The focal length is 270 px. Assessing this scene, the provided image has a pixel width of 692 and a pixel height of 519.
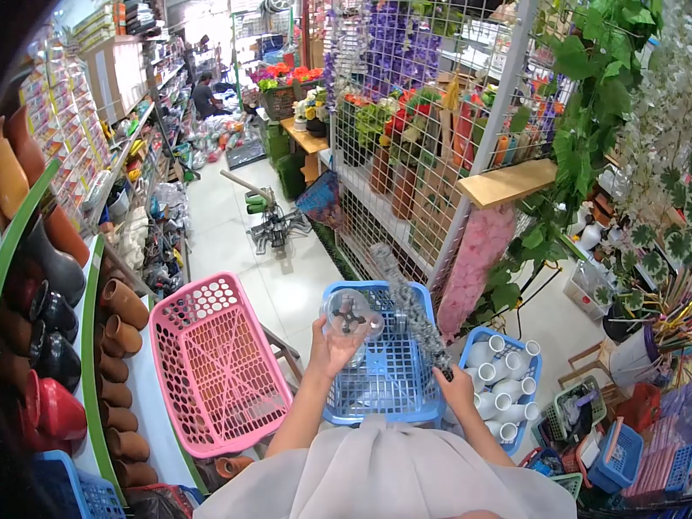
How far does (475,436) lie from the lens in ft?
1.257

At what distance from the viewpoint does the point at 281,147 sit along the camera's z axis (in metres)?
2.348

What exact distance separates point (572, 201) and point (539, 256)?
21.6 cm

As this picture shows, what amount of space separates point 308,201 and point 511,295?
109.4cm

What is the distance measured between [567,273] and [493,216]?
69.28 inches

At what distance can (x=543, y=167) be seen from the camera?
0.541 m

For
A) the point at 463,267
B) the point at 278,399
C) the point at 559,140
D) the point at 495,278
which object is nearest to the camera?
the point at 559,140

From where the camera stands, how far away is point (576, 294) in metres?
1.497

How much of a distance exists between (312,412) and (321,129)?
1855mm

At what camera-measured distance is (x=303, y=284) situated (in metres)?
1.782

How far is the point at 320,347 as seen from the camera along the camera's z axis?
1.493 ft

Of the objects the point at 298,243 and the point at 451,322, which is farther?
the point at 298,243

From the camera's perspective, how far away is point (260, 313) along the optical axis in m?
1.632

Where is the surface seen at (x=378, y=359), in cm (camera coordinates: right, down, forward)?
(9.4, 30.7, 77.1)

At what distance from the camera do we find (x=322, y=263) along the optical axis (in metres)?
1.902

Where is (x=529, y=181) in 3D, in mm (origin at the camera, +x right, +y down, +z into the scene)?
(437, -191, 507)

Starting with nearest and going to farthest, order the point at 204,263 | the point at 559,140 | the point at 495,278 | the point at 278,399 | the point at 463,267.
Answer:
the point at 559,140 < the point at 278,399 < the point at 463,267 < the point at 495,278 < the point at 204,263

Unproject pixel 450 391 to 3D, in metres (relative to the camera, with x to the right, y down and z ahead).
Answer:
(0.208, 0.274, 0.466)

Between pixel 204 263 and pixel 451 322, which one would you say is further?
pixel 204 263

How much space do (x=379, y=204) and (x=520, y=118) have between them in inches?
27.49

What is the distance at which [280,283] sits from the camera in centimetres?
177.7

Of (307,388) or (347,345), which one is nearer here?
(307,388)

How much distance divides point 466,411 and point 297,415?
0.329 meters
